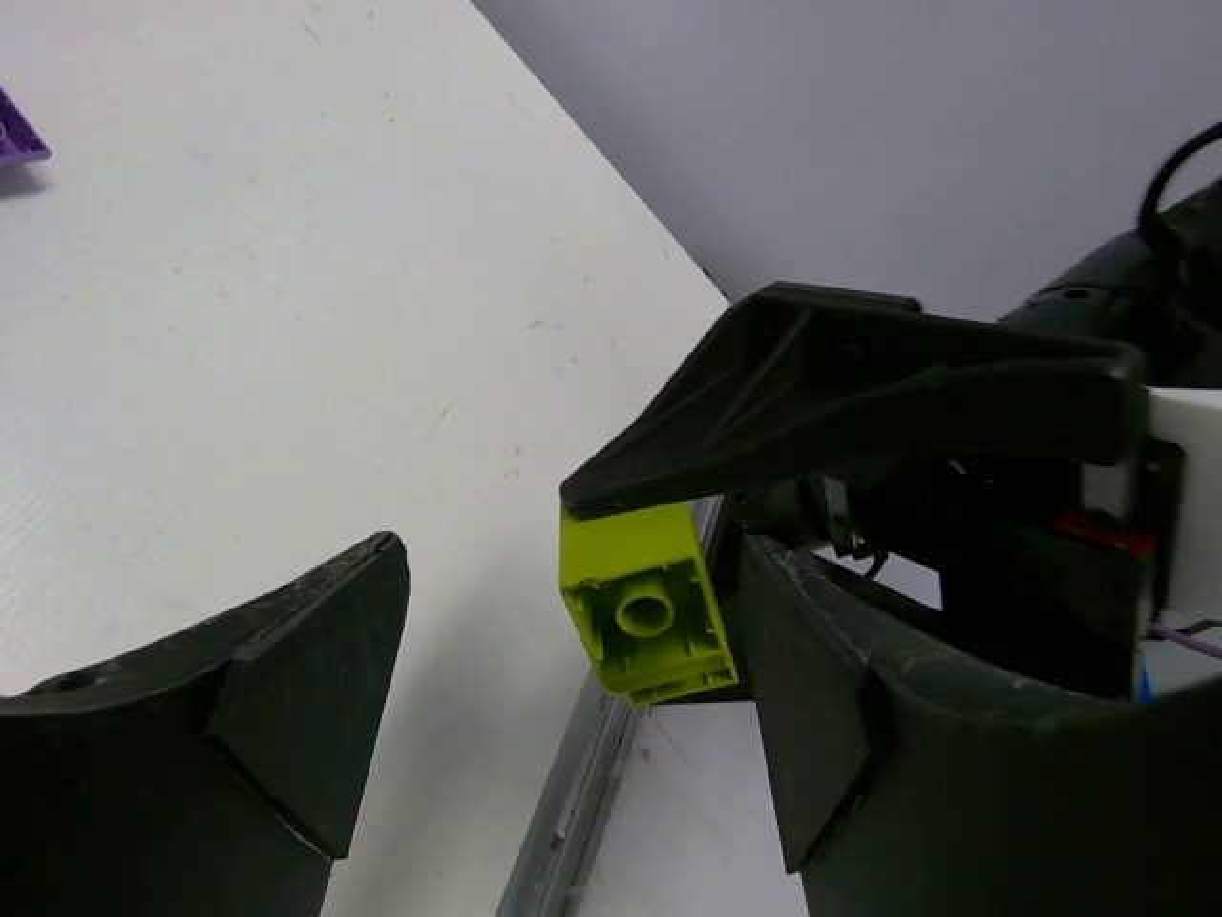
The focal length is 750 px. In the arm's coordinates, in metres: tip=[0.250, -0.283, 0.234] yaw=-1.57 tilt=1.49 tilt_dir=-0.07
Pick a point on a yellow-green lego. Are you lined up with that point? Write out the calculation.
Yellow-green lego: at (634, 574)
Where the gripper would land if it went straight down: (203, 736)
Offset right in the picture: about 0.024 m
Offset up in the picture: about 0.003 m
Picture right, in the arm's axes = (cos(yaw), sin(yaw)) = (cos(-1.57), sin(-1.57)) = (0.001, -1.000)
Picture up, in the arm's axes = (-sin(yaw), cos(yaw)) = (1.000, 0.001)
Move = offset right * picture right + offset up * picture up = 0.024 * (0.001, -1.000) + 0.003 * (1.000, 0.001) = (0.003, -0.024) m
Target = tip + move = (0.250, -0.283) + (0.003, -0.024) = (0.253, -0.307) m
Length of the move = sqrt(0.003^2 + (-0.024)^2) = 0.024 m
Lined up (within 0.02 m)? 0.024 >= 0.02, so no
